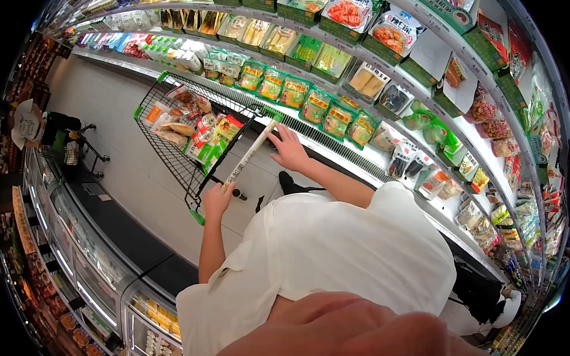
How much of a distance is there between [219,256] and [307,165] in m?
0.404

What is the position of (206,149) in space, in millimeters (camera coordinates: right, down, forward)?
(-514, -190, 1198)

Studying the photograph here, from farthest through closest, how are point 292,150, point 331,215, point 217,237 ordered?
1. point 292,150
2. point 217,237
3. point 331,215

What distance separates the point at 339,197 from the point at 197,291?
0.484 m

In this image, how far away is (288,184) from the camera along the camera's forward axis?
164.0 cm

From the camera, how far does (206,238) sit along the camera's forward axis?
0.564m

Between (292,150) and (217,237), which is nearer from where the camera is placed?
(217,237)

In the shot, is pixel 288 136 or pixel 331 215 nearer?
pixel 331 215

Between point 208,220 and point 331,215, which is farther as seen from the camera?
point 208,220

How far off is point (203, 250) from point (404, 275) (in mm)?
538

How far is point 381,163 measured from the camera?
3.900 ft

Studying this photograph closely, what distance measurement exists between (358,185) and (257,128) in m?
0.857

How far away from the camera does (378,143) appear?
114.0 centimetres

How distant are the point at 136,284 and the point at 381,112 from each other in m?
1.785

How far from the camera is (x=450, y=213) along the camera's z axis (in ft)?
4.042

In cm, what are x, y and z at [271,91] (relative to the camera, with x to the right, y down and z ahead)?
(-8.3, -54.7, 114.0)

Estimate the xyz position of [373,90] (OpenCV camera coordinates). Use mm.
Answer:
(390, -390, 736)

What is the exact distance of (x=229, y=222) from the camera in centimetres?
168.5

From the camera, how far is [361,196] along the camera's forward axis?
0.597 metres

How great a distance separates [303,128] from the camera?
3.885ft

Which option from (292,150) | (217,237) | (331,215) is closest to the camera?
(331,215)

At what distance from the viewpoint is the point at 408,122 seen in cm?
76.1

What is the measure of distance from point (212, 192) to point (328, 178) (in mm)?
432
